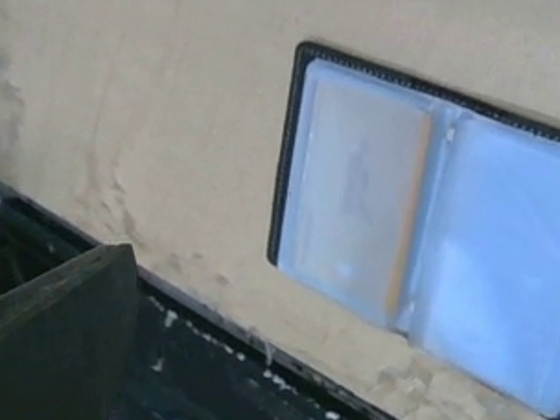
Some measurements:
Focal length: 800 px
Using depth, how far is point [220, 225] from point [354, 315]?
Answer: 8.7 centimeters.
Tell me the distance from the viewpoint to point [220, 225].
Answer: 39.8 centimeters.
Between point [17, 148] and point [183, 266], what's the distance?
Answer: 15.9 centimeters.
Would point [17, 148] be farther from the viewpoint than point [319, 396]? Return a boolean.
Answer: True
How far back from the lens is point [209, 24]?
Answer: 37.3 centimeters.
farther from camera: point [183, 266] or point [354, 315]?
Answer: Point [183, 266].
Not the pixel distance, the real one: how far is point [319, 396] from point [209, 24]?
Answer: 18.0 centimeters.
